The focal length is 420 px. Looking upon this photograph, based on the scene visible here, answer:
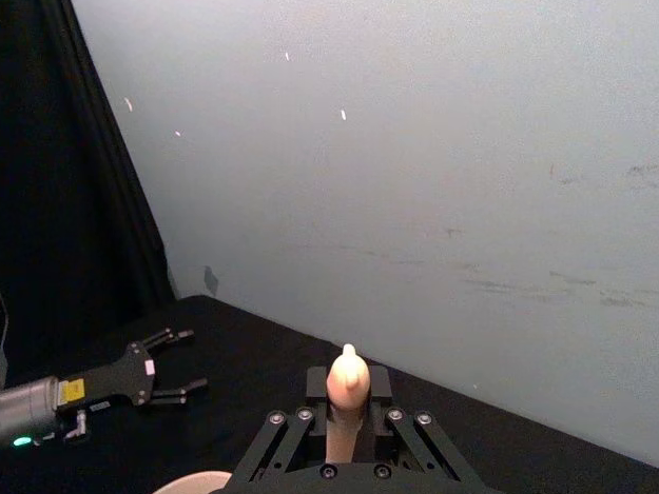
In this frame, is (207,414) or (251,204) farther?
(251,204)

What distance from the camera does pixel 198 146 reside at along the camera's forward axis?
76.1cm

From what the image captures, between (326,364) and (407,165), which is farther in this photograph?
(326,364)

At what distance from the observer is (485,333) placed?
0.475 m

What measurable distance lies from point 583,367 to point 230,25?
611 mm

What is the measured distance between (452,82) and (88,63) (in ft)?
2.869

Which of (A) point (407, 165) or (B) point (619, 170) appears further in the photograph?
(A) point (407, 165)

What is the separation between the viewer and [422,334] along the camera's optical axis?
54.4 centimetres

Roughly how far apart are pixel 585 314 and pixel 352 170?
0.982ft

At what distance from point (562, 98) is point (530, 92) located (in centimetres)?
2.6

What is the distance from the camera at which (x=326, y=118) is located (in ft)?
1.723

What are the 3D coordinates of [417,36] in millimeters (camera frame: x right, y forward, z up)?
(86, 405, 207)

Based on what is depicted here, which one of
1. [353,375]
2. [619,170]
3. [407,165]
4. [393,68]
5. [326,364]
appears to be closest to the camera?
[353,375]

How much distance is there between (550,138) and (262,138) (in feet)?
1.331

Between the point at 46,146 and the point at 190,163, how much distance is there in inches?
14.33

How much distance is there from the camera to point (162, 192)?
3.091 ft

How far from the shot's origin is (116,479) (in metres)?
0.491

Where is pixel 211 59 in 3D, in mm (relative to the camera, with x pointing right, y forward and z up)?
(-184, 642, 292)

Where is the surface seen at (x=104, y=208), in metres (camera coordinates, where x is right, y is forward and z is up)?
(-0.539, 0.988, 0.094)

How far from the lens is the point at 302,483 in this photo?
0.096 metres

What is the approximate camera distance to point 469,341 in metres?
0.495

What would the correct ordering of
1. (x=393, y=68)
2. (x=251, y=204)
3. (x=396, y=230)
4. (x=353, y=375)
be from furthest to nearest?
(x=251, y=204) > (x=396, y=230) > (x=393, y=68) > (x=353, y=375)

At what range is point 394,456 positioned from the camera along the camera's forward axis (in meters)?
0.132
